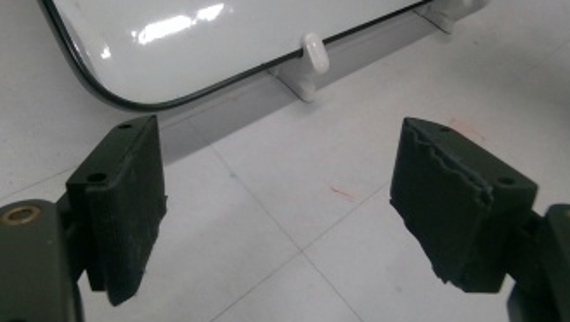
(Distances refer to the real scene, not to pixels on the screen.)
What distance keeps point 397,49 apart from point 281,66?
11.1cm

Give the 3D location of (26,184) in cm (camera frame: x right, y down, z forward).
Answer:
(-11.1, 1.0, 15.3)

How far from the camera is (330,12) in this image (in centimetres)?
22.1

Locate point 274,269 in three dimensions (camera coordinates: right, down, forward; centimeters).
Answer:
(-0.5, 4.7, 16.1)

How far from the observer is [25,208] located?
72 millimetres

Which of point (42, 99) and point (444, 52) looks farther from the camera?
point (444, 52)

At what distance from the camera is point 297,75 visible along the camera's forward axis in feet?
0.729

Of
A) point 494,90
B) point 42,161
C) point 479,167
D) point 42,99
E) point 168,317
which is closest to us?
point 479,167

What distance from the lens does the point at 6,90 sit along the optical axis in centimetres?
17.8

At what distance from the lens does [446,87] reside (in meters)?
0.280

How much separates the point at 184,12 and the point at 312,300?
13.7 cm

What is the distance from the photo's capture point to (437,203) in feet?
0.311

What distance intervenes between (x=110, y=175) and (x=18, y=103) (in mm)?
141

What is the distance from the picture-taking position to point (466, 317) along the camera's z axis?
173 mm

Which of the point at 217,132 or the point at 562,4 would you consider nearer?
the point at 217,132

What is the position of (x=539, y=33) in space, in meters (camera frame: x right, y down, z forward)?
(0.239, -0.119, 0.377)

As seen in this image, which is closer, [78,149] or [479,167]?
[479,167]

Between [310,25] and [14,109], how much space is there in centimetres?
15.8

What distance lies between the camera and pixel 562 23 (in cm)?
40.3

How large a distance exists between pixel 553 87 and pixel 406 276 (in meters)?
0.245

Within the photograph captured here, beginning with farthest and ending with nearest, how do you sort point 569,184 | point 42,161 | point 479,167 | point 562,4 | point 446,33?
point 562,4
point 446,33
point 569,184
point 42,161
point 479,167

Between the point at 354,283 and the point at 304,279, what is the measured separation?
0.023 meters

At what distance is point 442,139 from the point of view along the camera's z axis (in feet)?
0.328
